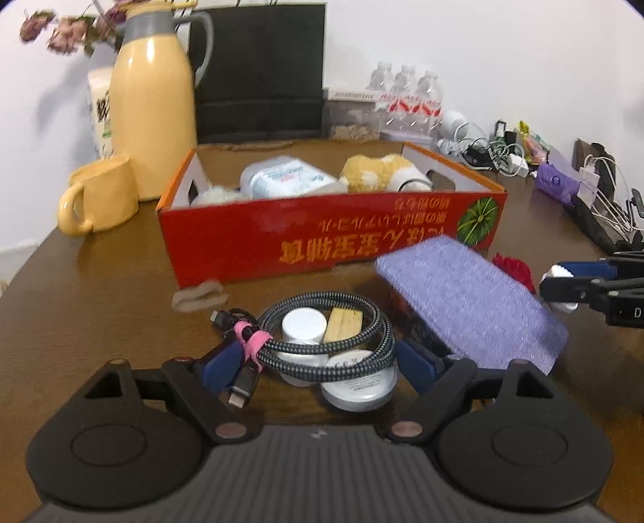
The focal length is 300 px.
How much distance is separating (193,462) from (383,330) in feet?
0.41

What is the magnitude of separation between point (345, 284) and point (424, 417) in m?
0.18

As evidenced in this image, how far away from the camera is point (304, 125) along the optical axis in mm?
527

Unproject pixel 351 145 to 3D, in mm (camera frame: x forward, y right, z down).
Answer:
(425, 47, -186)

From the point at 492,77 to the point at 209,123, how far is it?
0.77 m

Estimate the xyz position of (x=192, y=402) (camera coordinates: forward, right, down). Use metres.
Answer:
(0.069, -0.034, 0.036)

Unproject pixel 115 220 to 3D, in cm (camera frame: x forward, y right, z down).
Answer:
(32.3, -26.6, -6.3)

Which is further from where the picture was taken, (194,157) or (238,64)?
(238,64)

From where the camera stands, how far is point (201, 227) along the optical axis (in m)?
0.20

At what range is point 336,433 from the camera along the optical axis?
59 millimetres

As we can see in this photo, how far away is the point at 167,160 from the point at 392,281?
36.6 centimetres

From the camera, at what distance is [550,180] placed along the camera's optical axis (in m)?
0.53

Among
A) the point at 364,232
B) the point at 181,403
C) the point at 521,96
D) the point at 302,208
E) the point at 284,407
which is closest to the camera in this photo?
the point at 181,403

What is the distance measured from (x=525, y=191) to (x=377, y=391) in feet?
2.13

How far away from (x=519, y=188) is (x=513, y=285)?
51.1 cm

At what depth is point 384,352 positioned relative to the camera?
0.14 meters

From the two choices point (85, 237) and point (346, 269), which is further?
point (85, 237)

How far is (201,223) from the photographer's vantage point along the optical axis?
0.20m

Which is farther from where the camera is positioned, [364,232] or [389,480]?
[364,232]

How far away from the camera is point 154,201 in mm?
386

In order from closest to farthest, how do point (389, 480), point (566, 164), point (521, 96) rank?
point (389, 480)
point (566, 164)
point (521, 96)

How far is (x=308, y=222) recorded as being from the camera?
0.22 metres

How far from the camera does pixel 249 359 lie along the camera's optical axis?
0.467ft
